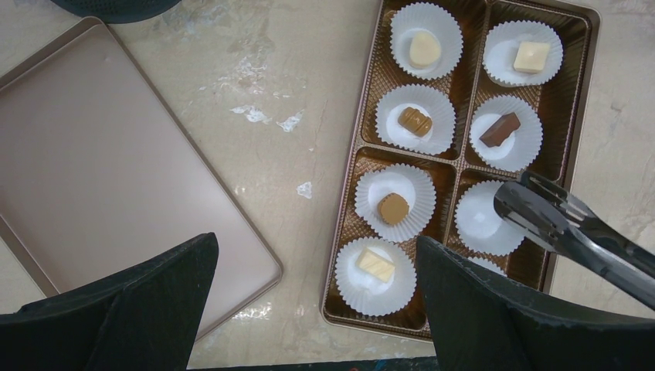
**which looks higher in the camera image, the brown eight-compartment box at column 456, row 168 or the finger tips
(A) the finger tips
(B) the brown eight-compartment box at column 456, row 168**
(B) the brown eight-compartment box at column 456, row 168

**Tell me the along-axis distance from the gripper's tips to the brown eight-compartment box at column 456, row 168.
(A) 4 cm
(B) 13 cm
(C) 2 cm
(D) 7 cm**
(B) 13 cm

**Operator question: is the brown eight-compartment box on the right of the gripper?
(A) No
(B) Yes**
(B) Yes

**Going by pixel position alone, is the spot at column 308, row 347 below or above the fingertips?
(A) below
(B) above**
(A) below

